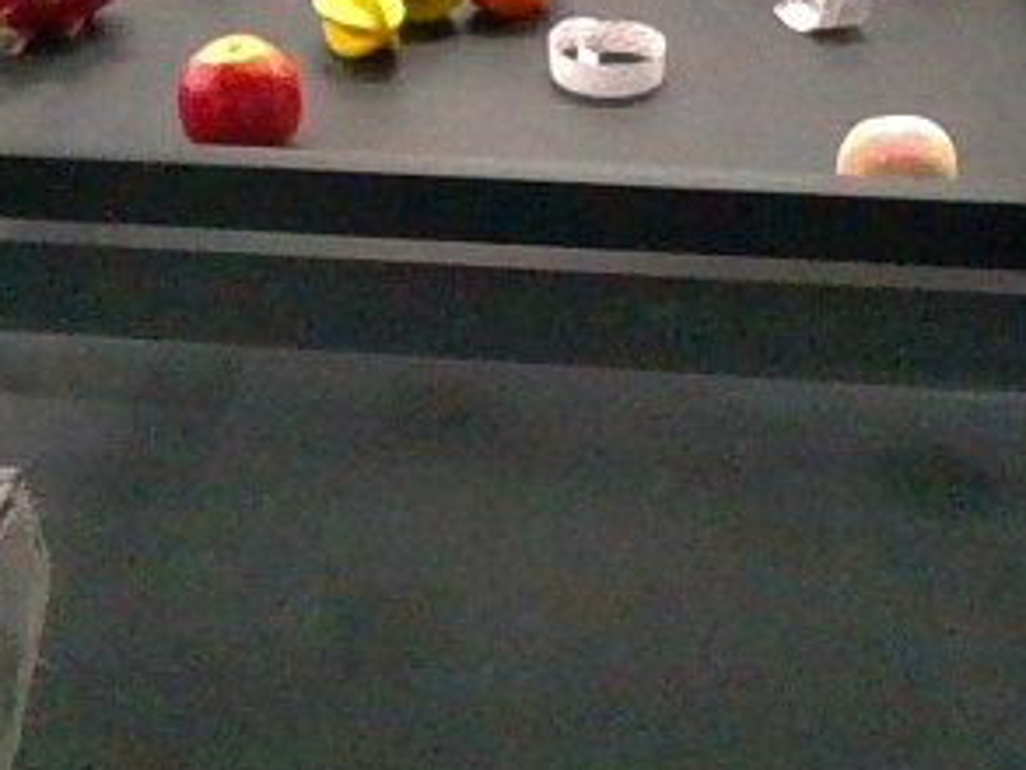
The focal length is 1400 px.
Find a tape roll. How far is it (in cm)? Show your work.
Location: (600, 61)
Edges: (551, 57), (663, 57)
Span in the image = 663 − 551 = 112 px
Actual span ≈ 9.3 cm
Distance from the camera = focal length × actual span ÷ span in the image = 1400 × 9.3 ÷ 112 = 116.3 cm
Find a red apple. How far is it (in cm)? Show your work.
Location: (236, 85)
Edges: (180, 89), (299, 89)
Span in the image = 299 − 180 = 119 px
Actual span ≈ 8.8 cm
Distance from the camera = focal length × actual span ÷ span in the image = 1400 × 8.8 ÷ 119 = 103.5 cm
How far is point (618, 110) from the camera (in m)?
1.118
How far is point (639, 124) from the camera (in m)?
1.093
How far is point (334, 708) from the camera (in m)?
0.619
